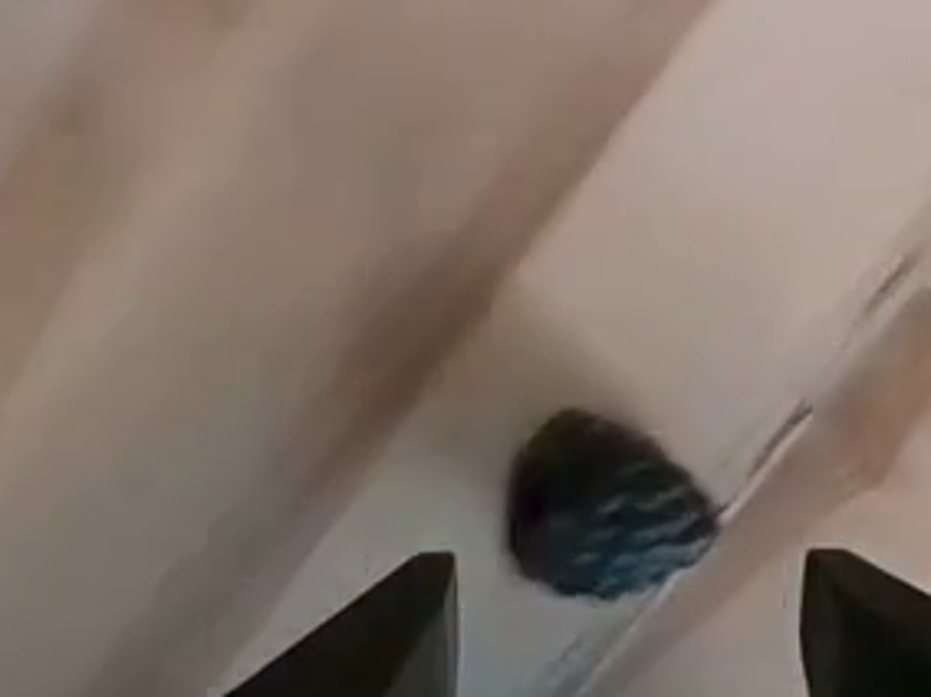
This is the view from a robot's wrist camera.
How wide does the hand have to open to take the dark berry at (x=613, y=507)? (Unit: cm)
2.5
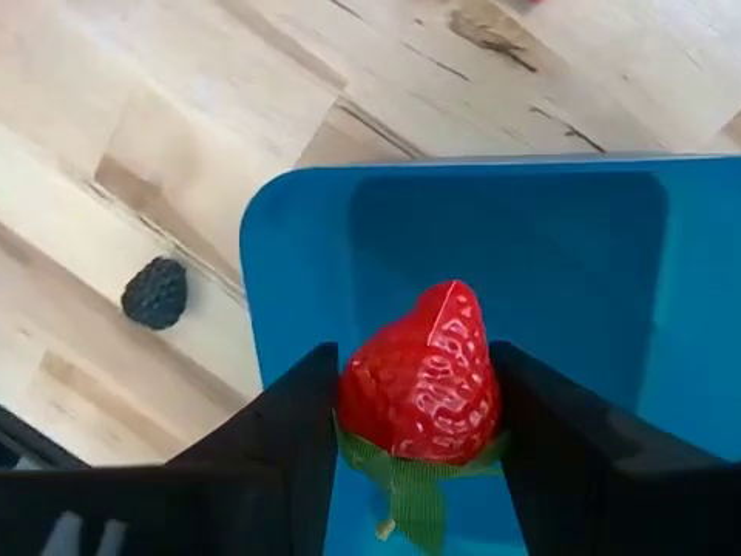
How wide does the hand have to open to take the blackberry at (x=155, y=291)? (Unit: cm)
2.8
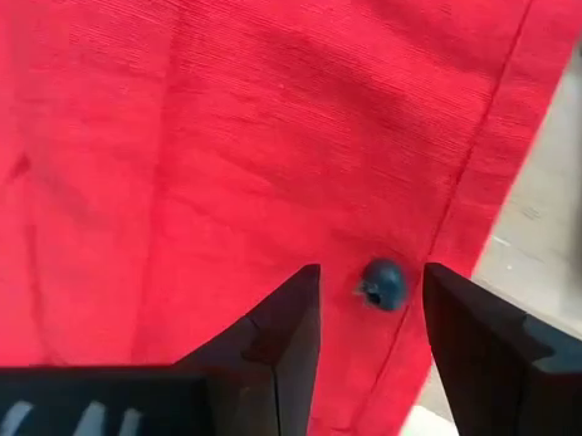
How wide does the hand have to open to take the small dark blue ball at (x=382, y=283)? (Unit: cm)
1.5
